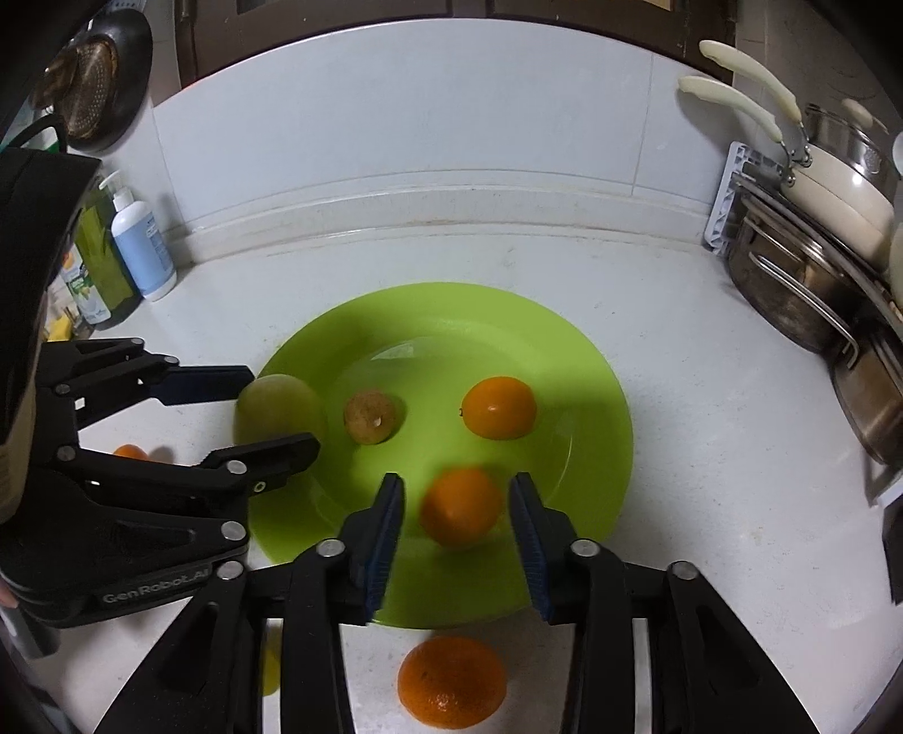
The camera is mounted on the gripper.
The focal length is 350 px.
If pixels are streamed from the bottom row upward, does the orange @ <452, 684> arrive after the brown fruit @ <371, 419>? No.
Which arrow key, left or right, moves a cursor on this image from the big yellow-green fruit @ <277, 406> toward the orange @ <452, 684>? Right.
Suppose someone insists the orange @ <452, 684> is not closer to the camera than the brown fruit @ <371, 419>. Are they right or wrong? Wrong.
An instruction says 'move ___ from the big yellow-green fruit @ <277, 406> to reach the orange @ <452, 684>' in the camera's view. Which word would make it wrong, right or left? Left.
